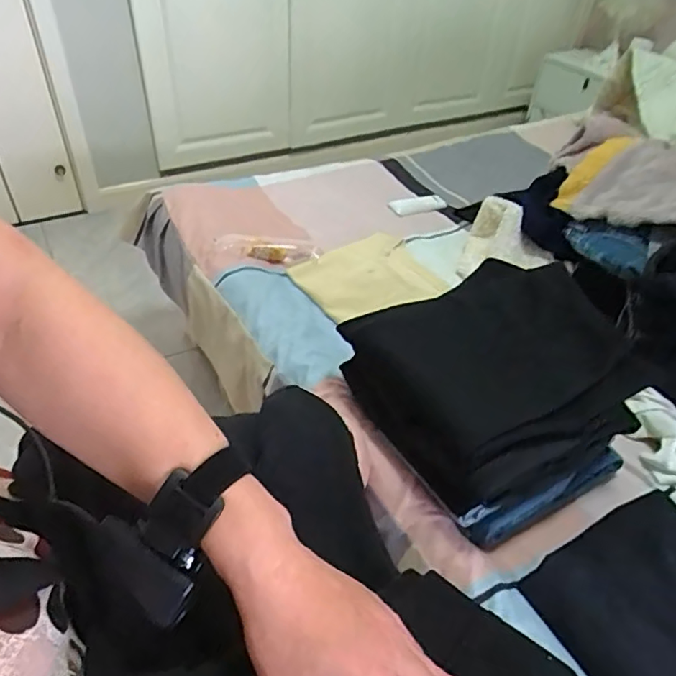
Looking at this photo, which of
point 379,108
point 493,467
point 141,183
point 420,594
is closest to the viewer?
point 420,594

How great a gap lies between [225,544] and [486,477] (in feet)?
1.074

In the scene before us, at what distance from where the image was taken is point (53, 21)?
1.539 meters

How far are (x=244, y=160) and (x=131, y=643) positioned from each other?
1861 mm

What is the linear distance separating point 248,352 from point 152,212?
482mm

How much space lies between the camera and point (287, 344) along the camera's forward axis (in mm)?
797

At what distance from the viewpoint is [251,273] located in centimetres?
93.2

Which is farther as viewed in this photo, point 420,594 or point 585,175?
point 585,175

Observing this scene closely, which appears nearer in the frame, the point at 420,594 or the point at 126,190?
the point at 420,594

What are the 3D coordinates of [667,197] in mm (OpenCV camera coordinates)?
(516, -220, 862)

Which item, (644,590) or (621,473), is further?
(621,473)

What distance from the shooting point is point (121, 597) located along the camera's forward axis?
37.1 cm

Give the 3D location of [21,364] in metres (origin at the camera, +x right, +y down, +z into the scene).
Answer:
(-0.181, 0.015, 0.314)

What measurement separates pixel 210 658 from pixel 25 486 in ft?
0.719

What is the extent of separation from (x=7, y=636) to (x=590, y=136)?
3.792 feet

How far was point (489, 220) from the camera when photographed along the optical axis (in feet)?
3.381

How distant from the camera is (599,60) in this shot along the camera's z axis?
2132mm

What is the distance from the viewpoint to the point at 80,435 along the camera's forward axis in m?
0.320

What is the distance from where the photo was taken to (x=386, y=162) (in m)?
1.375

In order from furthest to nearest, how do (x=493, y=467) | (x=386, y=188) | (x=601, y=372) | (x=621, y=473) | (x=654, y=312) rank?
(x=386, y=188) > (x=654, y=312) > (x=621, y=473) > (x=601, y=372) > (x=493, y=467)

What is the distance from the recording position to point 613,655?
0.510 metres

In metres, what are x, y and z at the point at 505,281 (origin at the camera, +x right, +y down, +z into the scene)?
(0.217, -0.073, 0.716)

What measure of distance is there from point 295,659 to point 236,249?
77.8 centimetres
